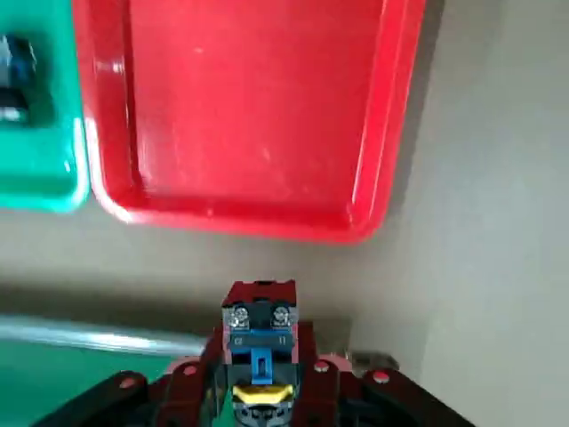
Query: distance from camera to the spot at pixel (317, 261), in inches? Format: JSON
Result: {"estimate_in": 13.9}
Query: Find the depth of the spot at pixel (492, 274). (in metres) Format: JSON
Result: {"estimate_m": 0.345}
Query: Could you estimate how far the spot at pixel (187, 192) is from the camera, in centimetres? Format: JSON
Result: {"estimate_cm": 33.4}
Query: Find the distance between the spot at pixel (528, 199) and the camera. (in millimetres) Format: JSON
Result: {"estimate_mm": 319}
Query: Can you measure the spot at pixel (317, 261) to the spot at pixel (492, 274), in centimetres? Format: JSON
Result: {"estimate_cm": 17.7}
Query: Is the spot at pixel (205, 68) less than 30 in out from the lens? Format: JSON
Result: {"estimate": true}
